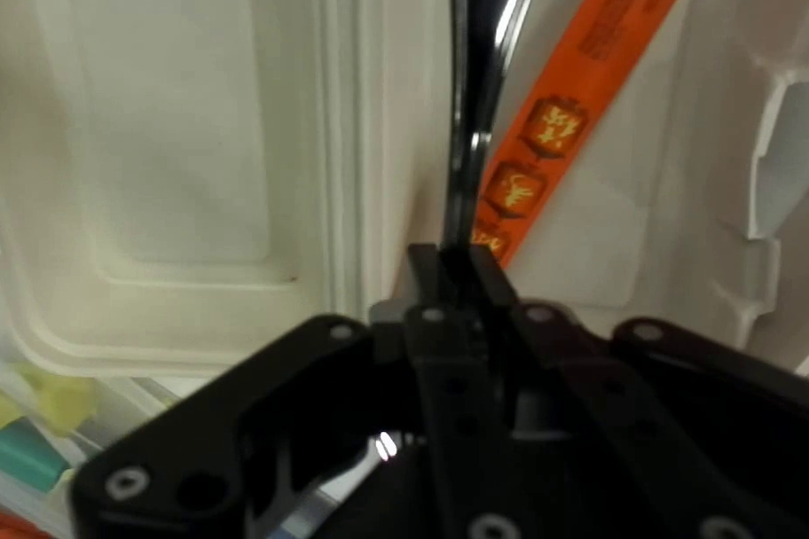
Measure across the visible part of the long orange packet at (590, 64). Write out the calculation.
Physical size: about 2.8 cm
Edge pixels: (558, 43), (623, 85)
Size in the image = sqrt((623 - 558)^2 + (85 - 43)^2) = 77 px
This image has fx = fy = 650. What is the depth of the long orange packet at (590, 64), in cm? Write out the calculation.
Distance from the camera = focal length * physical size / size in the image = 650 * 2.8 / 77 = 23.6 cm
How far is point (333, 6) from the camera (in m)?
0.23
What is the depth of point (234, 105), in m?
0.29
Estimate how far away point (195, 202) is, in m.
0.32
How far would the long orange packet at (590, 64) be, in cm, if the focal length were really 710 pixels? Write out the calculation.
Distance from the camera = focal length * physical size / size in the image = 710 * 2.8 / 77 = 25.8 cm
